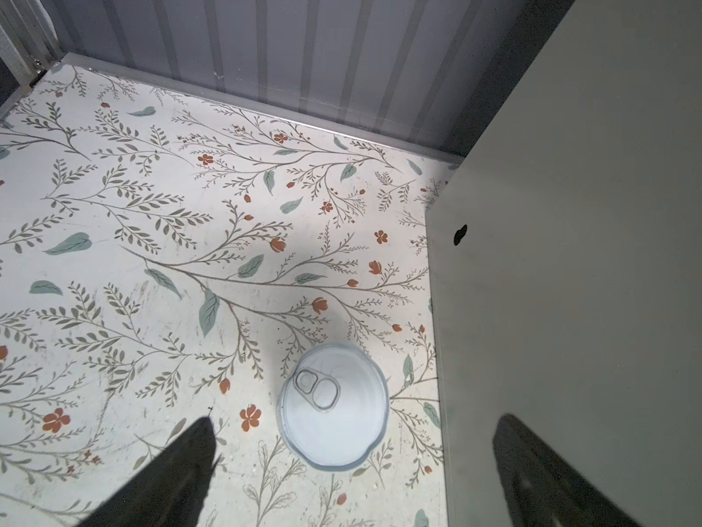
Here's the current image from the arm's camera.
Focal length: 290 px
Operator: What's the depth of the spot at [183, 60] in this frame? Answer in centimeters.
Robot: 39
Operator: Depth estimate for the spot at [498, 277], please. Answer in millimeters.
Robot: 221
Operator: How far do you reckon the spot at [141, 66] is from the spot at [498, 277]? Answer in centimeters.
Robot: 50
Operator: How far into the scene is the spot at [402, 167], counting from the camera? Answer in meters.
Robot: 0.40
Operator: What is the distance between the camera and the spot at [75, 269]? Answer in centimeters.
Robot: 25
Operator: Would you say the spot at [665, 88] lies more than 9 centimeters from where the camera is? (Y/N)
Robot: Y.
